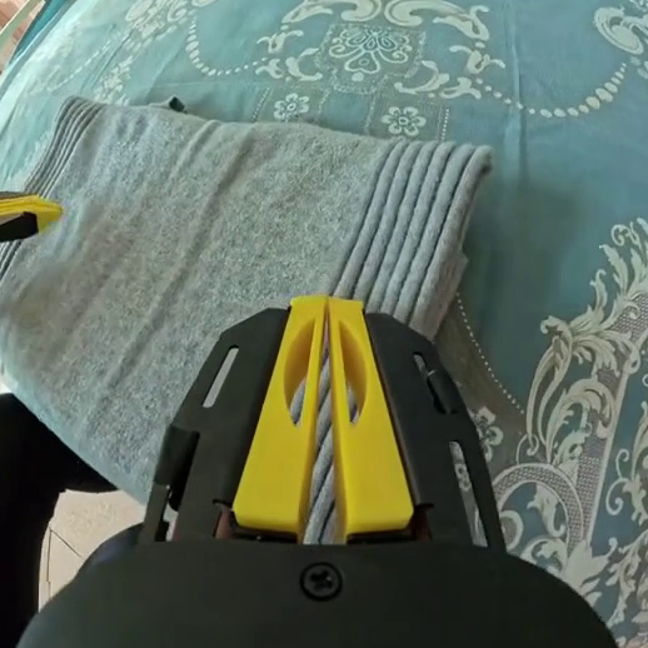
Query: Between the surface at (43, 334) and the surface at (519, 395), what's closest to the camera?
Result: The surface at (519, 395).
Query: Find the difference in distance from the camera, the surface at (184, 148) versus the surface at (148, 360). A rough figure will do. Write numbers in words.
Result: Five centimetres.
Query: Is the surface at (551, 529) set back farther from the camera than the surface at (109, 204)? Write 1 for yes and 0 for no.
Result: 0
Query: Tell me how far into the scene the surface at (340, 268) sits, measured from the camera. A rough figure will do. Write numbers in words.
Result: Twenty-two centimetres.
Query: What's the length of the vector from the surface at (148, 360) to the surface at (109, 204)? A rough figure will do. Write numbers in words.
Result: Seventeen centimetres.
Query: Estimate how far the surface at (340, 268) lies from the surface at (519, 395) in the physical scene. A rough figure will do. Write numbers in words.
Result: Fifteen centimetres.
